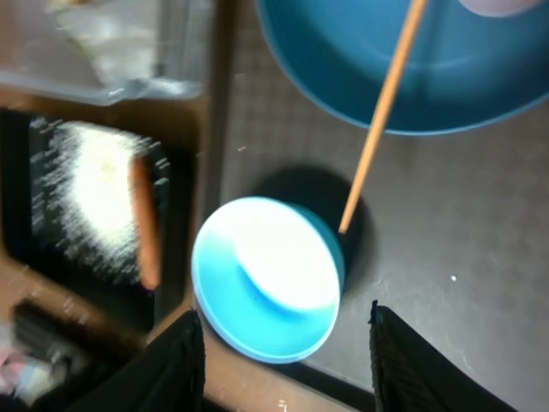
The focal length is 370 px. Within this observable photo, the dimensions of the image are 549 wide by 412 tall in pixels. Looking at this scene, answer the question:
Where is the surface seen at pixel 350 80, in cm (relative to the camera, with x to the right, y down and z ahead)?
(5.0, -8.2, 24.1)

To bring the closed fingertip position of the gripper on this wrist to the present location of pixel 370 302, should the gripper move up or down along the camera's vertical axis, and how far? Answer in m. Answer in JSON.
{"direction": "down", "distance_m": 0.038}

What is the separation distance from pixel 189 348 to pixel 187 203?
25.4 centimetres

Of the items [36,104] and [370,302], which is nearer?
[370,302]

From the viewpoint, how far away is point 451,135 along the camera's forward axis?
23.2 cm

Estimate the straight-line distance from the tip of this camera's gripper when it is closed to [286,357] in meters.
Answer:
0.180

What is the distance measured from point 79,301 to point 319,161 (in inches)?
13.10

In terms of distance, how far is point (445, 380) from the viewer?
6.3 cm

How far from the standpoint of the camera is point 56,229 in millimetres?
454

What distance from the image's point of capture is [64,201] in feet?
1.432

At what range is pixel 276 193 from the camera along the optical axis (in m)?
0.299

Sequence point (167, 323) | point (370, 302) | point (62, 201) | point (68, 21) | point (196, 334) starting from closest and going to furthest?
1. point (196, 334)
2. point (370, 302)
3. point (68, 21)
4. point (167, 323)
5. point (62, 201)

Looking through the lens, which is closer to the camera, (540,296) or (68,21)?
(540,296)

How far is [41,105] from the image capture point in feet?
1.426

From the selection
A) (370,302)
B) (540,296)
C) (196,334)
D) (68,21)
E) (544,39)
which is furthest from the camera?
(68,21)

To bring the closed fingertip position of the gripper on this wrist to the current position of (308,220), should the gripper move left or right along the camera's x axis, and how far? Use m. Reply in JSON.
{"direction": "right", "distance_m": 0.022}

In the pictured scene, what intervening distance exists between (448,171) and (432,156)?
0.014 meters

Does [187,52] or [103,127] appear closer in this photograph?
[187,52]

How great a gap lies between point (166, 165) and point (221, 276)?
105 mm

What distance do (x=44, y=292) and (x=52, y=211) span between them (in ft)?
0.410

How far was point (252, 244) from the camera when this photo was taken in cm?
31.6

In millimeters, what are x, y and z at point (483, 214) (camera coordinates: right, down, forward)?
(131, 5, 230)

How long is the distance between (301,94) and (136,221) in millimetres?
195

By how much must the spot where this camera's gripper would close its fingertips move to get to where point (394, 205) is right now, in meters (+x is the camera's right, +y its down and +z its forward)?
(0.082, -0.035, 0.161)

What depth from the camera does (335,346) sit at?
0.969ft

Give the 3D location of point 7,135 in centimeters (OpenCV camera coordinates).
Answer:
(-31.1, -8.2, 43.1)

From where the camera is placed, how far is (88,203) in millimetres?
414
